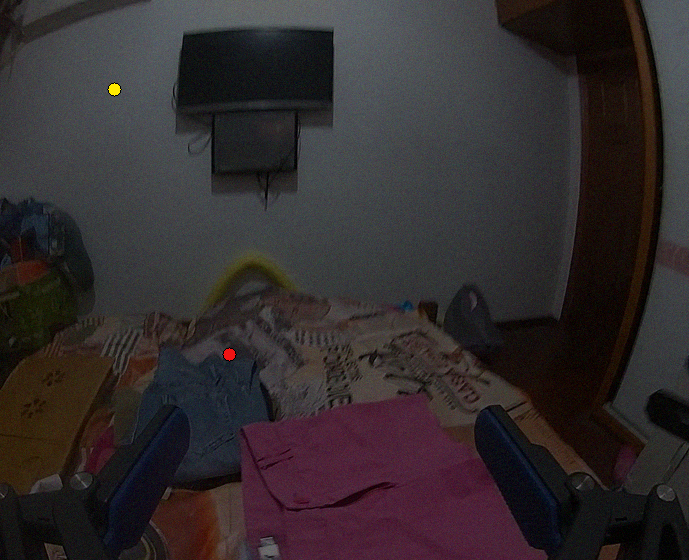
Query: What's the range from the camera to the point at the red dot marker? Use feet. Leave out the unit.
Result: 2.4
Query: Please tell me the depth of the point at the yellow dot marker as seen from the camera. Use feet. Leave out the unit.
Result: 4.0
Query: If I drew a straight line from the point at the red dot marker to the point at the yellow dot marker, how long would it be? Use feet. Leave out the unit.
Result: 4.9
